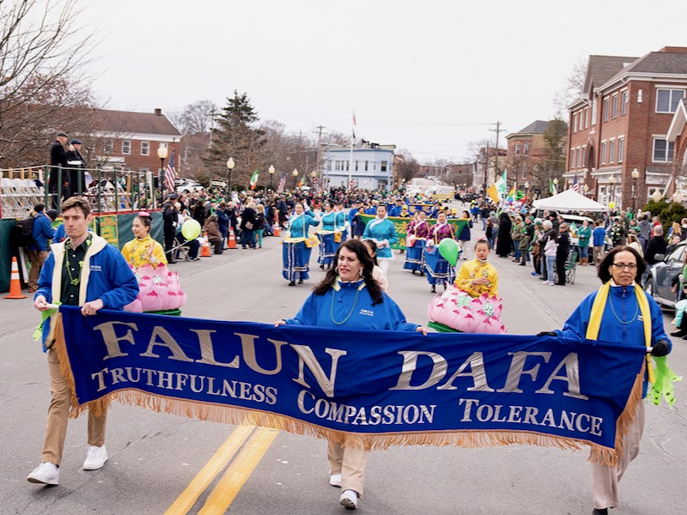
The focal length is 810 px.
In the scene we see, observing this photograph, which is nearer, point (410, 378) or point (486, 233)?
point (410, 378)

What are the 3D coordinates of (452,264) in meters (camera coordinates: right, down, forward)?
(2.35, 0.16, 17.65)

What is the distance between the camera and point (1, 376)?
9298 millimetres

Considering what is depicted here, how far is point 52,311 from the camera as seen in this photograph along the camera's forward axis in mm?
5993

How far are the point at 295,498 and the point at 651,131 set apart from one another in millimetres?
50870

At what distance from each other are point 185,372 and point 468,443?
212cm

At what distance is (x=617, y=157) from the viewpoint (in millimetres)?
54454

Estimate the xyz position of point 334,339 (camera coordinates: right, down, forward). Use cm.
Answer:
(-6, 57, 567)

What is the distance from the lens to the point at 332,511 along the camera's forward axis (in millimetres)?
5407

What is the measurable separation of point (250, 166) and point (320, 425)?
57.7 m

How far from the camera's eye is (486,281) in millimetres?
10352

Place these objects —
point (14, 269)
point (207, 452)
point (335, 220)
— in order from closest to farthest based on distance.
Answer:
point (207, 452) → point (14, 269) → point (335, 220)

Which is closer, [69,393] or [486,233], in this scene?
[69,393]

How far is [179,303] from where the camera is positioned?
11103mm

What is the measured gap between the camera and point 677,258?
17.3 m

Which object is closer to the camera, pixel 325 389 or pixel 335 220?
pixel 325 389

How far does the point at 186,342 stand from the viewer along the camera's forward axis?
6048mm

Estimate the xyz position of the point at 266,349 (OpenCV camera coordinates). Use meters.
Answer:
(-0.55, 0.66, 5.86)

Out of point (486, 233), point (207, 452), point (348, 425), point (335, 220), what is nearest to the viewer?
point (348, 425)

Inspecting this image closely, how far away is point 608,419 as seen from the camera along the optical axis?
556 centimetres

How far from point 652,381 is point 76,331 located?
4.14 meters

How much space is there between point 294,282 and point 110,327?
13.3m

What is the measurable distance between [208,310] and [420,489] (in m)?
9.82
